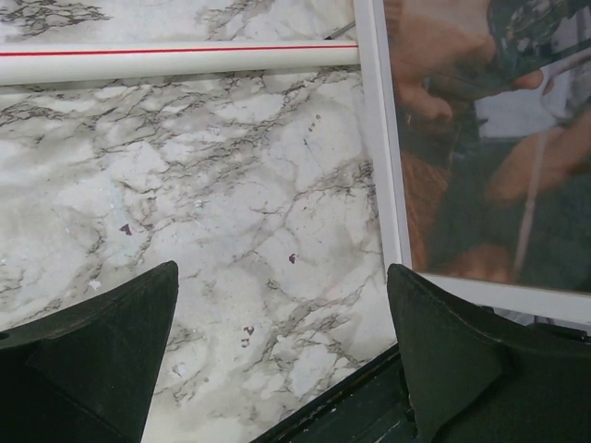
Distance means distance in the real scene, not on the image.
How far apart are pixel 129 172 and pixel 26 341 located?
238 millimetres

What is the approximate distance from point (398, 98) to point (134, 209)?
278mm

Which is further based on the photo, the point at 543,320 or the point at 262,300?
the point at 543,320

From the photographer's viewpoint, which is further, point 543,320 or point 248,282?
point 543,320

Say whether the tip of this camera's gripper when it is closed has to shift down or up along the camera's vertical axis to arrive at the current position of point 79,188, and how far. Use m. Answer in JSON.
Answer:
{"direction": "up", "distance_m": 0.046}

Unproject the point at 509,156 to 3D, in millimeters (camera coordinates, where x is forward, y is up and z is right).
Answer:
(305, 59, 179)

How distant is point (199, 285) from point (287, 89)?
21.6 cm

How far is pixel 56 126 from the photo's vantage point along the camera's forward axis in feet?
0.857

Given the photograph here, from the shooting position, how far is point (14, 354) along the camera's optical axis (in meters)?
0.063

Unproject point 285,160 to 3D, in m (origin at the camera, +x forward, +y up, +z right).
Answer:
(0.364, 0.066, -0.013)

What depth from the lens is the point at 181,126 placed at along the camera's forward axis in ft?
1.017

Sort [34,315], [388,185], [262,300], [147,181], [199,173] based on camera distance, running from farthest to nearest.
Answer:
[388,185], [262,300], [199,173], [147,181], [34,315]

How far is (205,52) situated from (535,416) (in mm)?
320

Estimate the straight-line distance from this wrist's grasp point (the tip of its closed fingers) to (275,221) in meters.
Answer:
0.205

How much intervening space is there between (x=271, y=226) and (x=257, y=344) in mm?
110

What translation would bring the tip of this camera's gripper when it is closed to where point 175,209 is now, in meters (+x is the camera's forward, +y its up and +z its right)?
(0.153, 0.032, -0.096)

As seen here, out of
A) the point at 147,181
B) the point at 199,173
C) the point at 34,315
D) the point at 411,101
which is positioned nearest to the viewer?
the point at 34,315

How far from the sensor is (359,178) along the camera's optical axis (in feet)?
1.362

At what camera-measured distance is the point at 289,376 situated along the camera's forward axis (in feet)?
1.132

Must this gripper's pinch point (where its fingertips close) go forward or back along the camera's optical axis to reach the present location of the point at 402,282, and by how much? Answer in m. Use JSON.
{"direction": "back", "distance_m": 0.022}

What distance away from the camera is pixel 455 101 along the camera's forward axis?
1.090 ft

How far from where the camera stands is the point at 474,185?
332 millimetres

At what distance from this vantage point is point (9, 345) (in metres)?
0.067

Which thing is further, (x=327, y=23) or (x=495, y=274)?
(x=327, y=23)

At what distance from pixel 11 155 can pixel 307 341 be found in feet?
0.936

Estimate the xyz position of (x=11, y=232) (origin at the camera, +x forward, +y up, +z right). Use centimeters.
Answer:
(24.2, -0.4, -19.4)

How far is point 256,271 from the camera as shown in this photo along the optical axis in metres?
0.336
